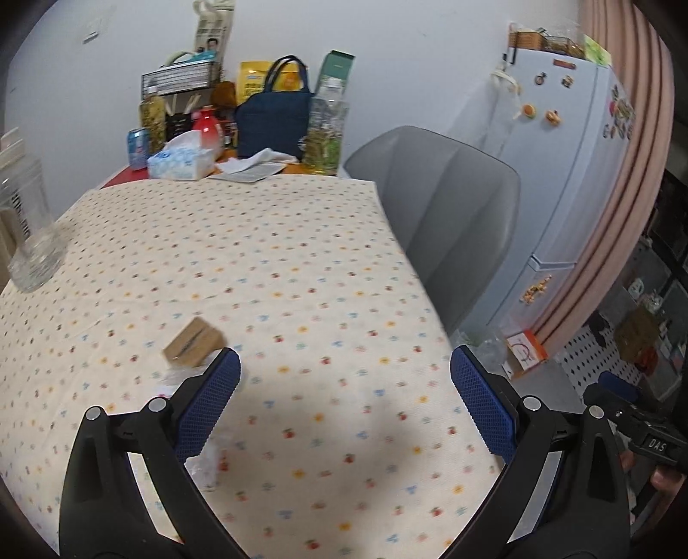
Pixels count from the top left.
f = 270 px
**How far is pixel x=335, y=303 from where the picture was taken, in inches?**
Roughly 10.9 inches.

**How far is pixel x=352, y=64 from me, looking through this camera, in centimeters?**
About 73.4 centimeters from the camera.

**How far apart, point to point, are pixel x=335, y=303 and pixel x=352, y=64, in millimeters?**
Roughly 918 millimeters in a straight line.

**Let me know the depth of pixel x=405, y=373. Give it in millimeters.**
The camera is 223 millimeters from pixel x=405, y=373.

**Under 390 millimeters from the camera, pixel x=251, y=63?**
No

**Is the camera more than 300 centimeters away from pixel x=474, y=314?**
No

